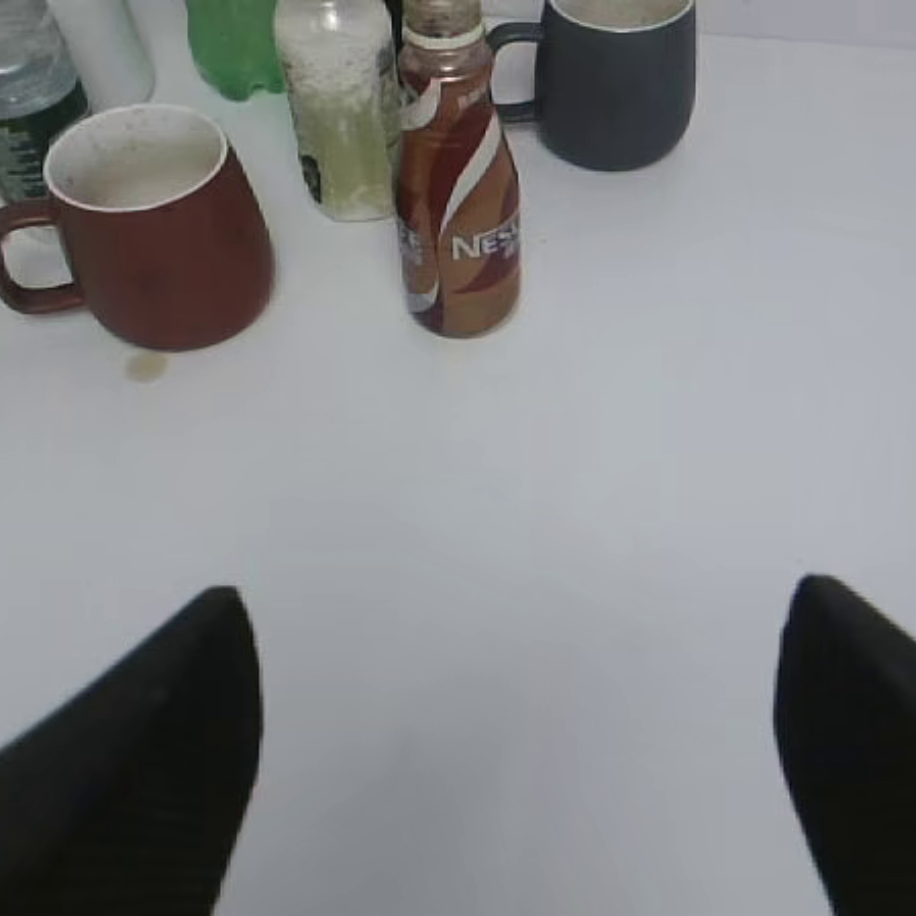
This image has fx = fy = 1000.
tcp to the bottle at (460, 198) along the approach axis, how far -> 0.322 meters
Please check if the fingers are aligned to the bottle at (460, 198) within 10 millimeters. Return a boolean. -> false
